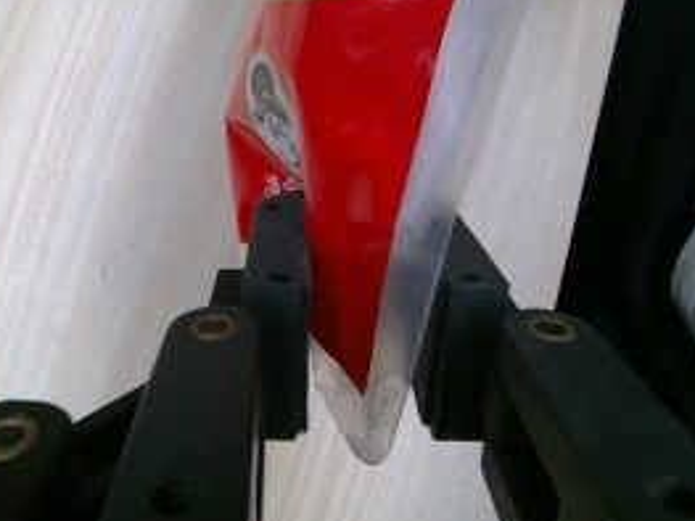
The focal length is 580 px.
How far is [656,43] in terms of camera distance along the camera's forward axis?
0.34 meters

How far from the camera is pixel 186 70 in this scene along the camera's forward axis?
239 mm

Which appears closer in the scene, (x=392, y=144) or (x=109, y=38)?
(x=392, y=144)

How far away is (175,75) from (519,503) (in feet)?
0.72

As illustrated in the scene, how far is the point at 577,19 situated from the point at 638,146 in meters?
0.11

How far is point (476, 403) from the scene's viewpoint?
89 millimetres

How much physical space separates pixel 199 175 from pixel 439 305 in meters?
0.17

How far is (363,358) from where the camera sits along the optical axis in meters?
0.09

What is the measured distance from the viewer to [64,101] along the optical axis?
0.762ft

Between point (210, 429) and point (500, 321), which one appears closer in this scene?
point (210, 429)

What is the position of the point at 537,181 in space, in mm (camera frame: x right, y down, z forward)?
(81, -34, 248)

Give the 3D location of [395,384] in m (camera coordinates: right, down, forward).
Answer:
(0.007, 0.019, 0.089)

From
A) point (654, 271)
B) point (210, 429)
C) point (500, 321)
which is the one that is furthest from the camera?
point (654, 271)

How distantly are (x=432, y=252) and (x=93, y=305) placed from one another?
7.29 inches

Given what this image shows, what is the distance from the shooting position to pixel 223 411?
6.1cm

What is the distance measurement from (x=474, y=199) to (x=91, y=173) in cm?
16.0

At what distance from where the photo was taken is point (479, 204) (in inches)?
9.62

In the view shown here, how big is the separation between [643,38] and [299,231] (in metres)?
0.33

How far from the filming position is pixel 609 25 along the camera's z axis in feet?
0.86

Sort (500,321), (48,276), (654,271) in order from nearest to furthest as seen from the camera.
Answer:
(500,321), (48,276), (654,271)

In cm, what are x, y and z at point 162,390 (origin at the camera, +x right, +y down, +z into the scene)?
(-2.1, 1.5, 6.4)

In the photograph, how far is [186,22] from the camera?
24.2 cm

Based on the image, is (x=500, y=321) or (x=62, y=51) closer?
(x=500, y=321)
